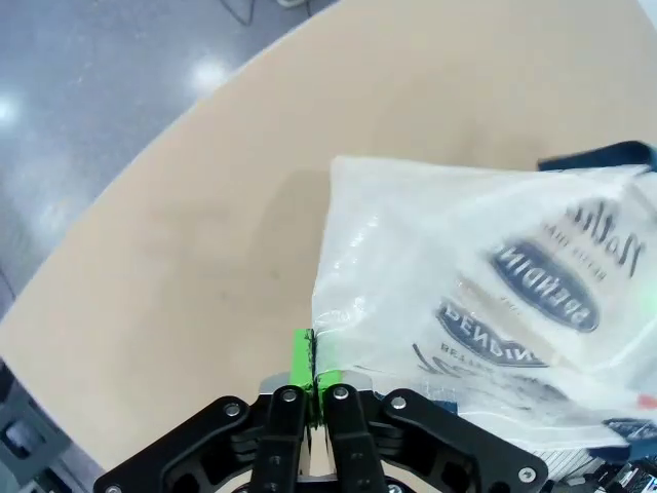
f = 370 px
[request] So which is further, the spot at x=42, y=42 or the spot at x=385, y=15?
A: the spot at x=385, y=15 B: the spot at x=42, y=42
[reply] B
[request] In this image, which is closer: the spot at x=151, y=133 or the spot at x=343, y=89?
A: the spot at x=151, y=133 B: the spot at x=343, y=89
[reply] B
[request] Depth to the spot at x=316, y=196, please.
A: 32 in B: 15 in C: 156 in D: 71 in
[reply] B
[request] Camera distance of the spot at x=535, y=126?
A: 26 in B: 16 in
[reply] B
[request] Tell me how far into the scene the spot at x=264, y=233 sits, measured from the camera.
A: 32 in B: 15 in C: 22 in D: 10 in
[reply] B
